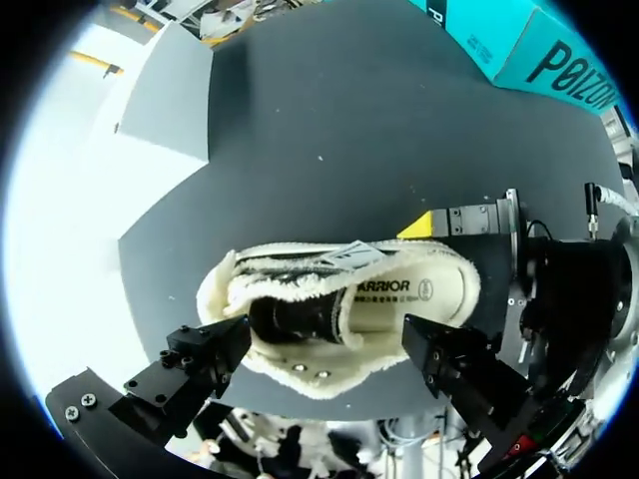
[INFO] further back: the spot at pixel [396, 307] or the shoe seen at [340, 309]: the spot at pixel [396, 307]
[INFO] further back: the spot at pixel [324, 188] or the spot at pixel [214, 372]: the spot at pixel [324, 188]
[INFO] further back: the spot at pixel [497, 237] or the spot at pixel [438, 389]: the spot at pixel [497, 237]
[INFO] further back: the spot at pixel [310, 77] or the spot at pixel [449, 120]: the spot at pixel [310, 77]
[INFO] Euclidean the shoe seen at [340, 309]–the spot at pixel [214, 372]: 0.085 m
